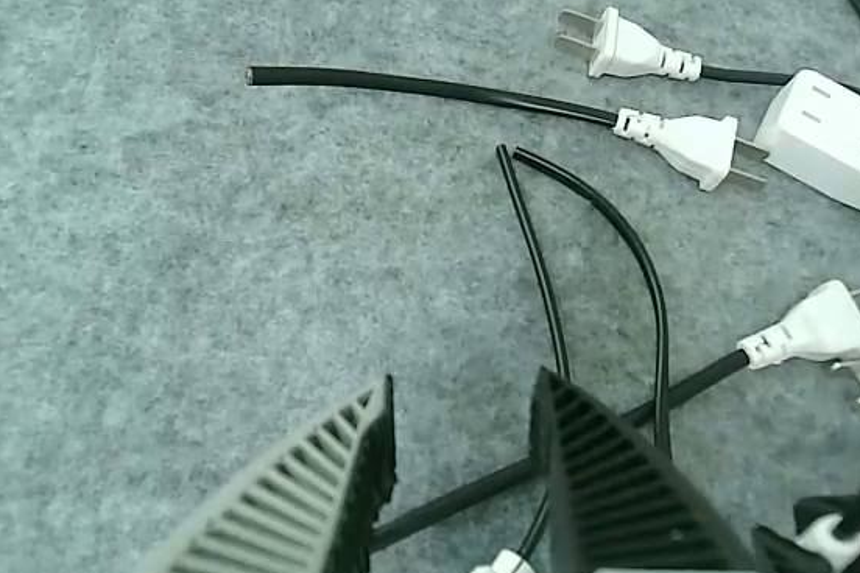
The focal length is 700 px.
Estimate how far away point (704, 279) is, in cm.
22.5
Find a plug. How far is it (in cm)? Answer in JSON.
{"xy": [616, 45], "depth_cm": 24.2}
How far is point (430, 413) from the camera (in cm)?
19.6
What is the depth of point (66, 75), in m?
0.221
